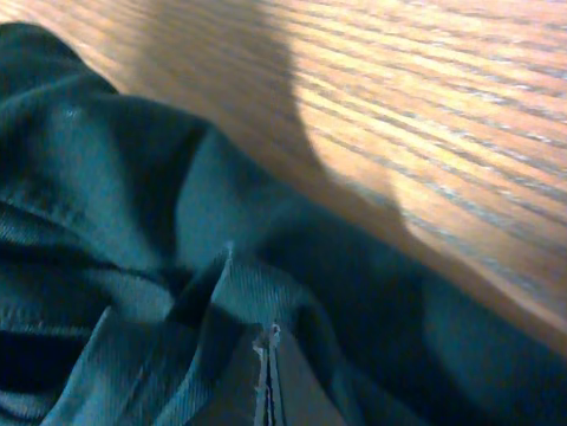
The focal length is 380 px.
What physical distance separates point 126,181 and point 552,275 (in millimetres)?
140

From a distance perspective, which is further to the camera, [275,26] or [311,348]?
[275,26]

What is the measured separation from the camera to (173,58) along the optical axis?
0.208 m

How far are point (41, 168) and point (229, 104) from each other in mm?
84

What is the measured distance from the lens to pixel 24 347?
13.1 cm

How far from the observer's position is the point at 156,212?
5.66 inches

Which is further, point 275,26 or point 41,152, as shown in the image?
point 275,26

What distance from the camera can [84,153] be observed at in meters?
0.142

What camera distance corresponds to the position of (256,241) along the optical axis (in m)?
0.135

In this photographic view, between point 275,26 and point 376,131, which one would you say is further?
point 275,26

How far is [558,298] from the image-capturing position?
105 mm

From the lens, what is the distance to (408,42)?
0.457 feet

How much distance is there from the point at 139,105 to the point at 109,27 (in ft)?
0.448

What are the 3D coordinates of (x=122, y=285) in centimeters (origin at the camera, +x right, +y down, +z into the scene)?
(-6.0, 2.7, 14.0)

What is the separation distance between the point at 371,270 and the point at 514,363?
46mm

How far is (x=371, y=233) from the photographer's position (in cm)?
13.4

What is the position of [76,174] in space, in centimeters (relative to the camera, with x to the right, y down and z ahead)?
(-7.9, -1.5, 14.2)

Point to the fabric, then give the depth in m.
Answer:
(71, 225), 0.140 m
